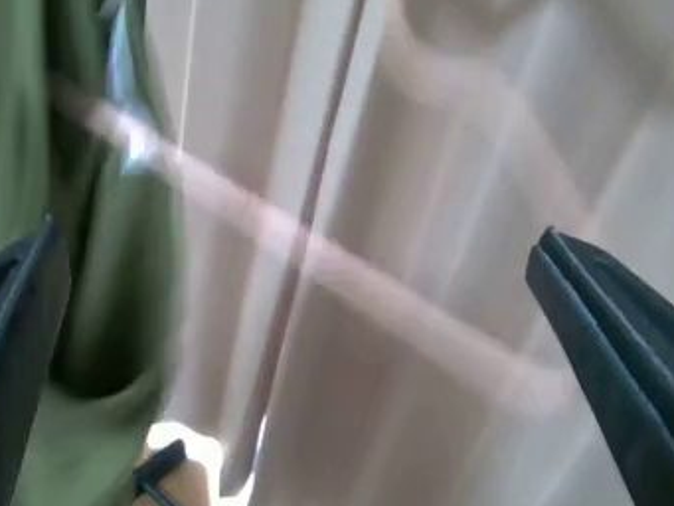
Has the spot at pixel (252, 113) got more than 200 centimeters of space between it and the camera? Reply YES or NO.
NO

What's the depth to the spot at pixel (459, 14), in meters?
approx. 0.57 meters

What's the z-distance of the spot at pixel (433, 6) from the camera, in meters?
approx. 0.57 meters

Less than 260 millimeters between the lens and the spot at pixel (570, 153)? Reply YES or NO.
NO

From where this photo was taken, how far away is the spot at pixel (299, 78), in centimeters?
approx. 67 centimeters

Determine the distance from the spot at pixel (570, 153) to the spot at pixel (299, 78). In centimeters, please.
approx. 27 centimeters

